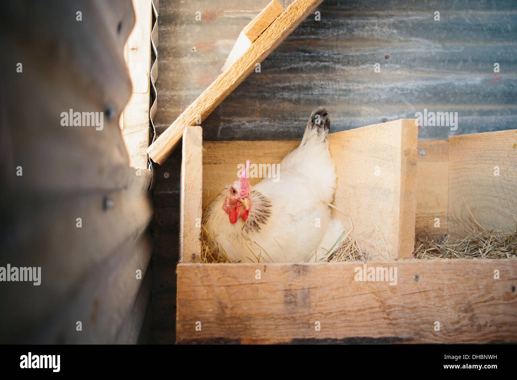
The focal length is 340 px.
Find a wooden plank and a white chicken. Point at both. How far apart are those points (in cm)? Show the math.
Wooden plank: at (378, 185), depth ~ 62.3 cm
White chicken: at (280, 206), depth ~ 73.8 cm
Gap across the image ~ 17.4 cm
Depth gap = 73.8 - 62.3 = 11.5 cm
Straight-line distance = sqrt(gap across the image**2 + depth gap**2) = sqrt(17.4**2 + 11.5**2) = 20.9 cm
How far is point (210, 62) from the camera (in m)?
0.833
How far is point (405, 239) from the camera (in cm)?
57.0
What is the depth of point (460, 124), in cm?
89.4
